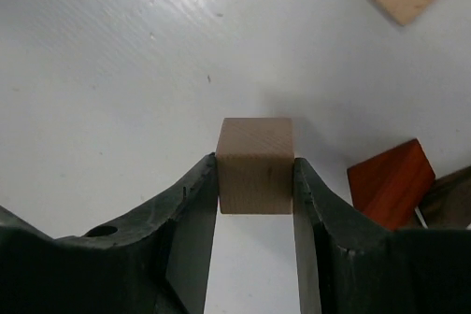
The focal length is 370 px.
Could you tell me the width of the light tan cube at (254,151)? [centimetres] 3 centimeters.
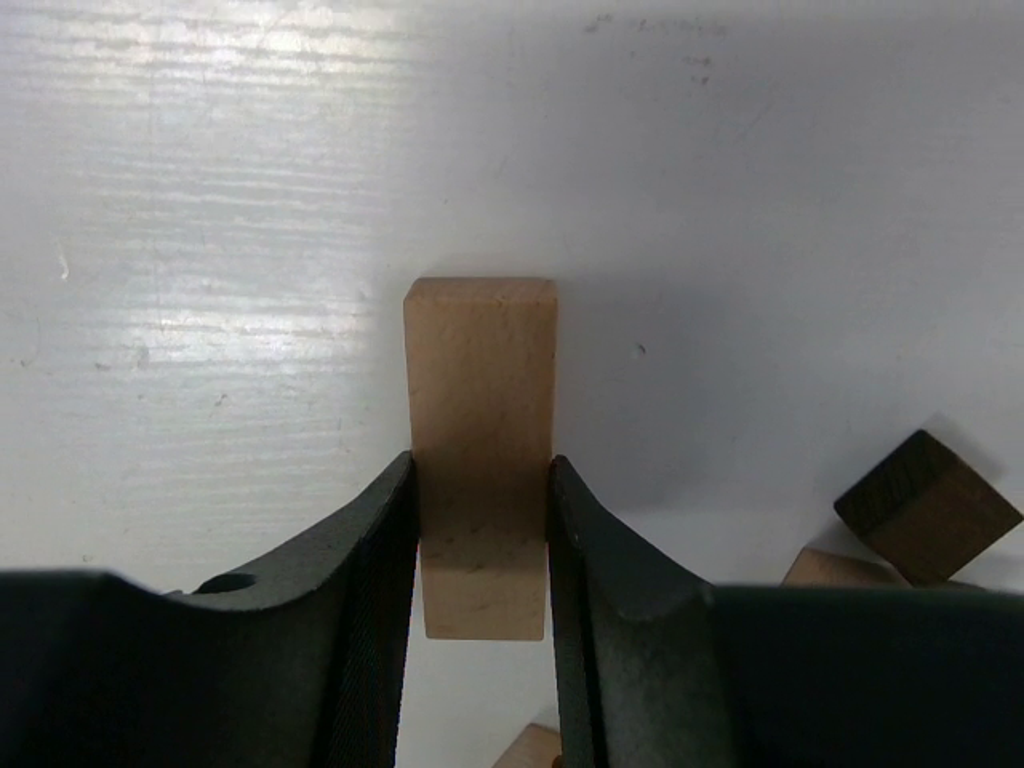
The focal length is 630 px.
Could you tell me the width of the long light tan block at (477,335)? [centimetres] 3 centimeters.
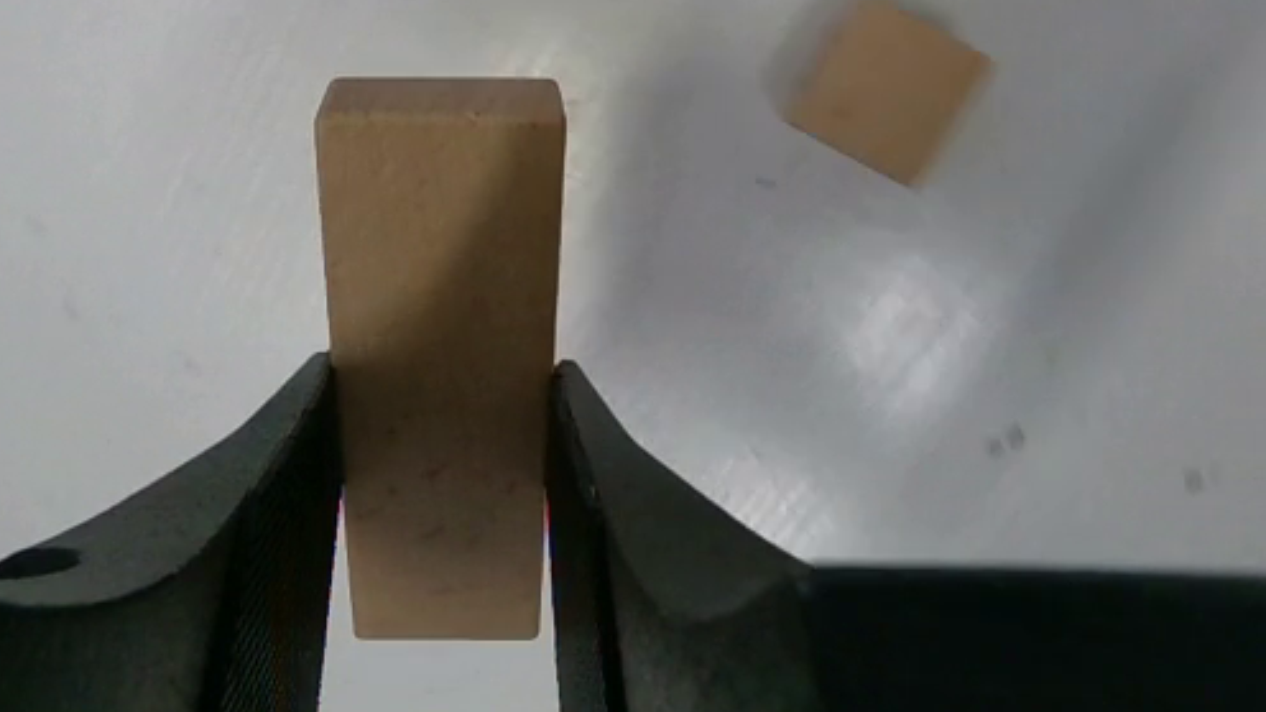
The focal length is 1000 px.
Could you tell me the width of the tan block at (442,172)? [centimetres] 3 centimeters.
